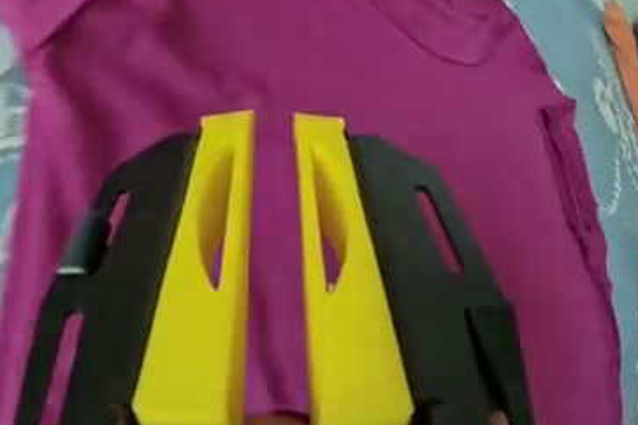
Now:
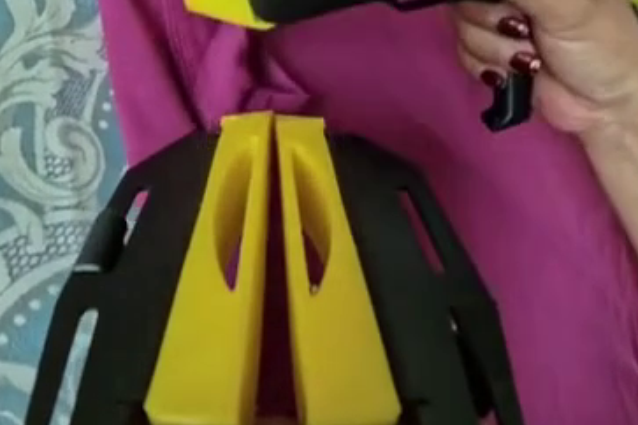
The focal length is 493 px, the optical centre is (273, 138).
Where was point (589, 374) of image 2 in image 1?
out of view
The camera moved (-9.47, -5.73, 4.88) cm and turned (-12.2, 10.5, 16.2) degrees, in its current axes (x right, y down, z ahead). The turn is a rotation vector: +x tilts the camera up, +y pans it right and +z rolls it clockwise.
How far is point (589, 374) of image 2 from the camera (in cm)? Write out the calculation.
Match in image 1: out of view, so can't triangulate
Depth by eye ~ 39.8 cm
